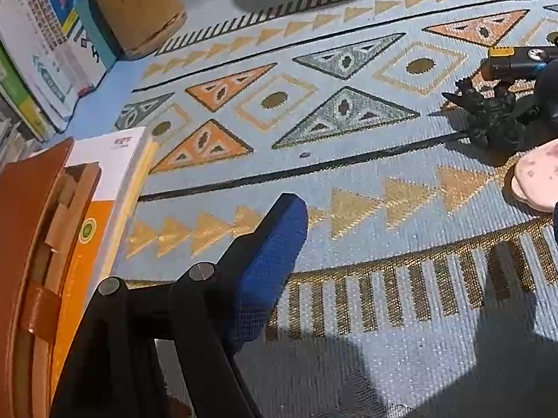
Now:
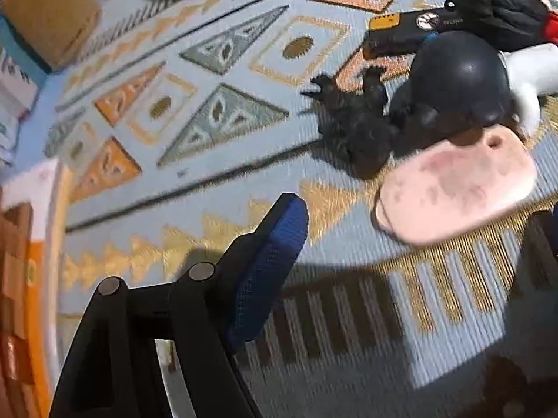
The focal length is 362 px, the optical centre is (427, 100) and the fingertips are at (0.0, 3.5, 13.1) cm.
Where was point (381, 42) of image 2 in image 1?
[501, 66]
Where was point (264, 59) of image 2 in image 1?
[389, 71]
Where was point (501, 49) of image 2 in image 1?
out of view
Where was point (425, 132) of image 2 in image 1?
[548, 128]
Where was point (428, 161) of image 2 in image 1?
[551, 149]
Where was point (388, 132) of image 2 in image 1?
[520, 127]
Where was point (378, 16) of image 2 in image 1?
[494, 48]
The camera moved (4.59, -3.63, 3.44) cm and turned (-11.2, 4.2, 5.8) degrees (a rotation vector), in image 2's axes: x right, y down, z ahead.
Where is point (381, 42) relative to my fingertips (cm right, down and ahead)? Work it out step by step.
Same point in image 1: (501, 66)
Lens distortion: small
With the camera's turn undone = (501, 66) rotated by (11.2, -4.2, -5.8) degrees = (469, -13)
Parallax in x = 469 - 381 = 88 px
Pixels from centre = 469 - 427 = 42 px
Depth = (focal length * move right - pixels from centre * move ahead) / parallax = (362 * 4.59 - 42 * 3.44) / 88 = (1661.58 - 144.48) / 88 = 1517.1 / 88 = 17.2 cm
Right of the camera = (x - centre x) * depth / focal length = (381 - 427) * 17.2 / 362 = -2.2 cm
Down from the camera = (y - centre y) * depth / focal length = (42 - 100) * 17.2 / 362 = -2.8 cm
From the fingertips = (right, down, depth) - fingertips = (-2.2, -2.8, 17.2) - (0.0, 3.5, 13.1) = (-2.2, -6.3, 4.1) cm
Between the fingers? no
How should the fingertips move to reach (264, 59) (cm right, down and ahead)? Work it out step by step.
Same point in image 1: (389, 71)
Lens distortion: too large to triangulate
Depth by eye ~ 18.8 cm
Right of the camera ~ -9.1 cm
Down from the camera ~ -2.3 cm
From the fingertips = (right, down, depth) - fingertips = (-9.1, -2.3, 18.8) - (0.0, 3.5, 13.1) = (-9.1, -5.8, 5.7) cm
Between the fingers? no
